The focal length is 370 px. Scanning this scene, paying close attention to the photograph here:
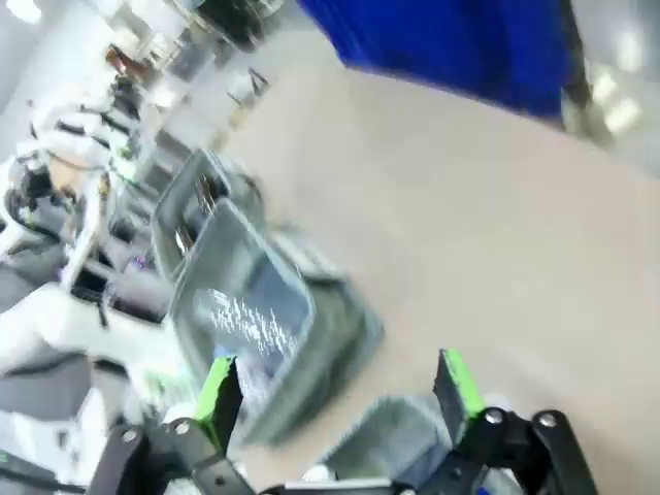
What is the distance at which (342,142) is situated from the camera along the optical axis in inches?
23.79

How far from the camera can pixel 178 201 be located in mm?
846

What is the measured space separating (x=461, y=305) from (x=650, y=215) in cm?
22.7

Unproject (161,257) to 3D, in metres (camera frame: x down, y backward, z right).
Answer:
(0.004, -0.719, -0.350)

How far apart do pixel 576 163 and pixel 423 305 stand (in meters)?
0.240

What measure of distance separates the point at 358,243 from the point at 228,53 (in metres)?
4.247

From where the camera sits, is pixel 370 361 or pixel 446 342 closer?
pixel 446 342

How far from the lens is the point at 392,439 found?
34.0 centimetres

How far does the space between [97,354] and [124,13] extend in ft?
15.664

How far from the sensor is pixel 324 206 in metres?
0.570

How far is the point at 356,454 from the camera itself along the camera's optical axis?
334 mm

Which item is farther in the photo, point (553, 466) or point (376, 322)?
point (376, 322)

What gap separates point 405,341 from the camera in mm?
397

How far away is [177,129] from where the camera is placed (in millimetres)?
2828

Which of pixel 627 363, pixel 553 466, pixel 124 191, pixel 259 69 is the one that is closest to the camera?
pixel 553 466

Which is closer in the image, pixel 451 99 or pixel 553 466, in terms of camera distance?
pixel 553 466

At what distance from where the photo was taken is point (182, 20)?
10.581 ft

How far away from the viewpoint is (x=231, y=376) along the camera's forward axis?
0.129m

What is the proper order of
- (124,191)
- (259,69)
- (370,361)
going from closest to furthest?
(370,361), (124,191), (259,69)

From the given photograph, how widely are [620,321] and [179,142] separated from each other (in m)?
2.947

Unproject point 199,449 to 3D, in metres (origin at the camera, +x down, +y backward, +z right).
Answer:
(0.052, -0.086, -0.035)

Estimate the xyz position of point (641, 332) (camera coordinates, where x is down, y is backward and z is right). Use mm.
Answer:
(69, -242, 277)

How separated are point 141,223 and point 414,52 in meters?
2.149
